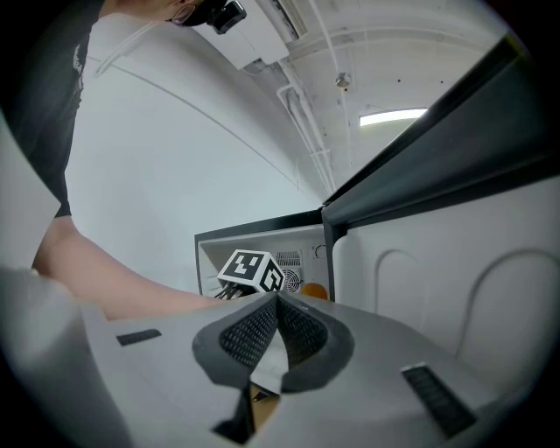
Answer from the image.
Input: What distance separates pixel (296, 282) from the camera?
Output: That's 0.390 m.
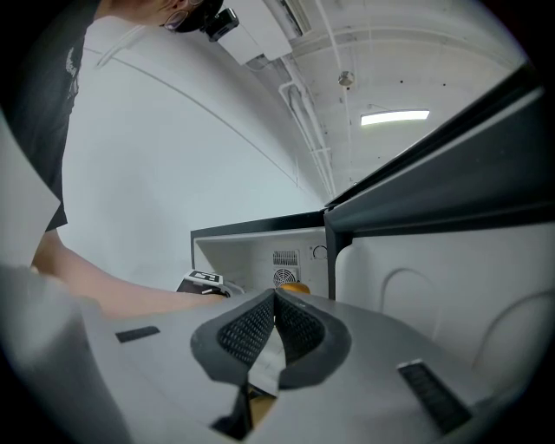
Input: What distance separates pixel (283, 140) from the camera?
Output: That's 1.800 m.
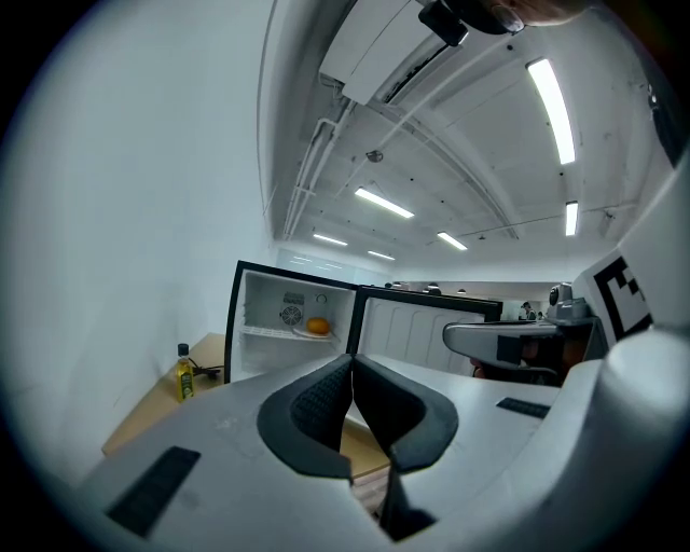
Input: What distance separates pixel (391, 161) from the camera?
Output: That's 2.335 m.
